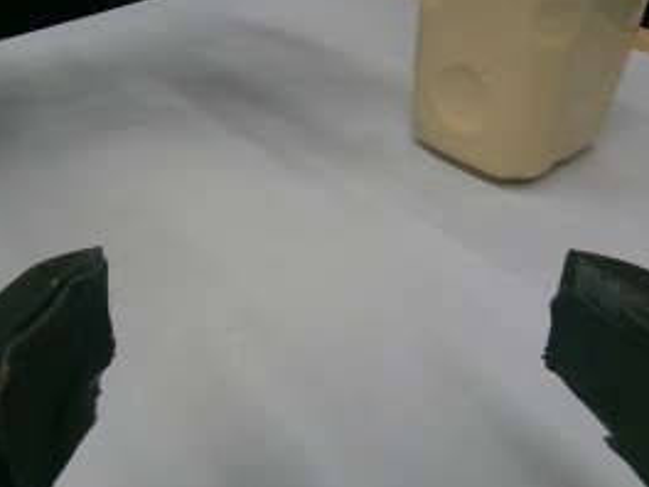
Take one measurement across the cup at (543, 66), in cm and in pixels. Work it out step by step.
True size ~ 9.9 cm
Edges: (414, 66), (625, 66)
Apparent size = 625 - 414 = 211 px
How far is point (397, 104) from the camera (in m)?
0.350
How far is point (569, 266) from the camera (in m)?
0.088
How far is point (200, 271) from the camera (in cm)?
24.7
